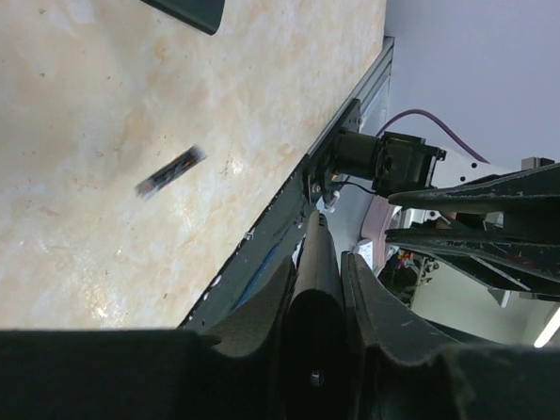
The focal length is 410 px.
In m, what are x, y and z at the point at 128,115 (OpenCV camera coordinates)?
(-0.086, -0.054, 0.242)

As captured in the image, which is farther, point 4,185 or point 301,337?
point 4,185

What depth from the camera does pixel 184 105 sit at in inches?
11.17

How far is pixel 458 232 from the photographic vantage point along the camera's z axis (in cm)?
17.8

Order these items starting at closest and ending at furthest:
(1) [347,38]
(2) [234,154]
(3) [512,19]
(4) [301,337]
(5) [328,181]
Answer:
(4) [301,337]
(2) [234,154]
(1) [347,38]
(5) [328,181]
(3) [512,19]

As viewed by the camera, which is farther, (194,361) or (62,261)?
(62,261)

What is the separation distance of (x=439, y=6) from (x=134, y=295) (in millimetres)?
675

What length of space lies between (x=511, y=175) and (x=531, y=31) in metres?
0.619

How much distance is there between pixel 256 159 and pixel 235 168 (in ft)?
0.119

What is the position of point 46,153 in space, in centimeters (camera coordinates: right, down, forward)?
(-11.0, -2.6, 20.4)

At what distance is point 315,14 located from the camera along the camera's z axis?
426mm

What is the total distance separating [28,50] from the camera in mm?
184

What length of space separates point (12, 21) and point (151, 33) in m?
0.077

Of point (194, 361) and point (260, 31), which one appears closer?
point (194, 361)

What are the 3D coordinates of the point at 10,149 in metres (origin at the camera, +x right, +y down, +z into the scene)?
(-0.116, -0.026, 0.189)

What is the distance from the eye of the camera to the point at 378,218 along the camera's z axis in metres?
0.940

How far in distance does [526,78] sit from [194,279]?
0.673m

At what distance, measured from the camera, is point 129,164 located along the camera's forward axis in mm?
253

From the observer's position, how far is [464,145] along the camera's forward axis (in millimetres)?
821

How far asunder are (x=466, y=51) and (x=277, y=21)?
49.5cm

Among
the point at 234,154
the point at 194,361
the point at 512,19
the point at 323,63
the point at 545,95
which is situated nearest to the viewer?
the point at 194,361

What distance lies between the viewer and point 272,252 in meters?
0.489

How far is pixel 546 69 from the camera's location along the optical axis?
0.652 meters
